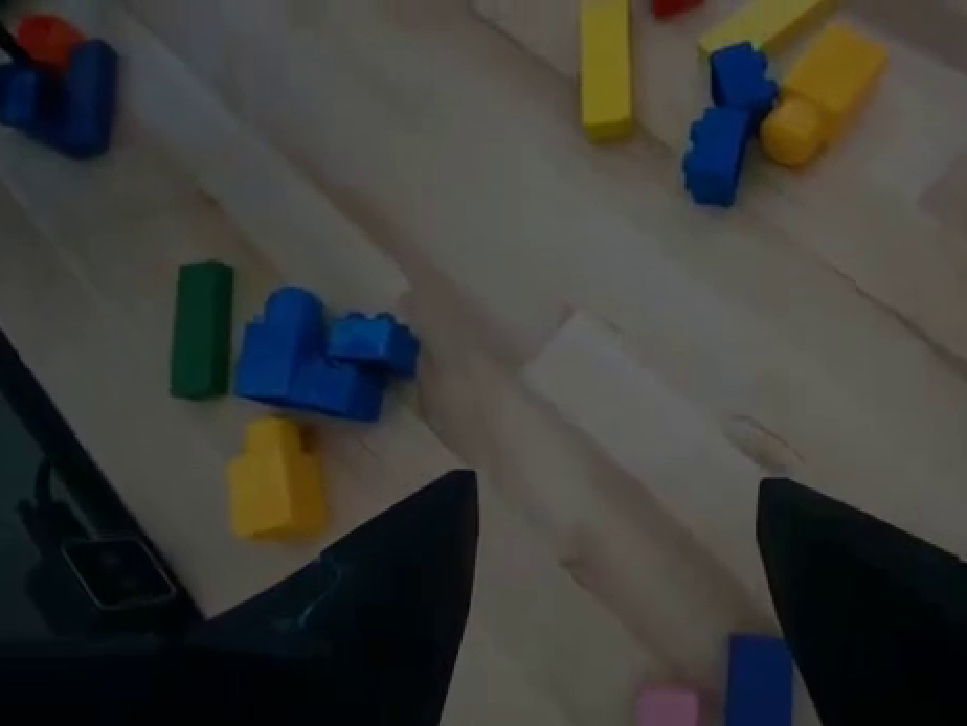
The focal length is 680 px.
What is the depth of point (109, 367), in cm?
39.1
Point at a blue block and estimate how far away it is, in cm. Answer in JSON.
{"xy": [758, 697], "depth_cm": 26.7}
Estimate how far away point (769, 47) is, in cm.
33.4
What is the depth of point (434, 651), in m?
0.083
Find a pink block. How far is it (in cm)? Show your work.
Location: (670, 718)
Endpoints: (637, 719), (700, 719)
Size in pixels = 700 − 637 = 63 px
Physical size ≈ 2.5 cm
Depth = focal length × physical size / size in pixels = 680 × 2.5 / 63 = 27.0 cm
